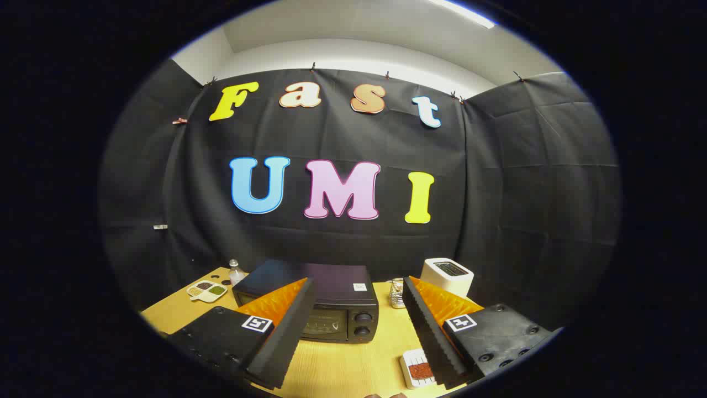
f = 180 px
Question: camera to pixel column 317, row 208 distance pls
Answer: 83.5 centimetres or so.

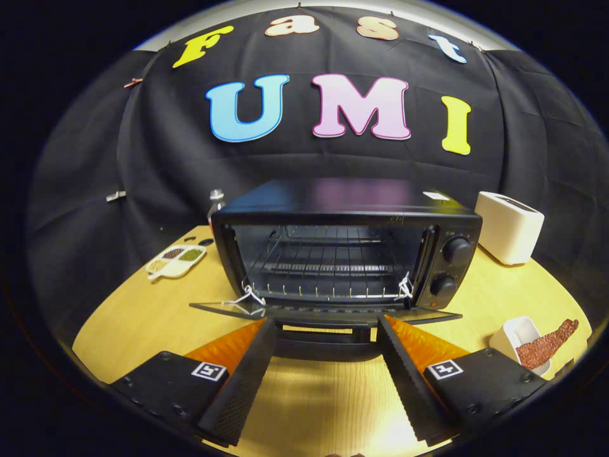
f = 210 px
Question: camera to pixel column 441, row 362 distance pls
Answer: 5.6 centimetres or so.

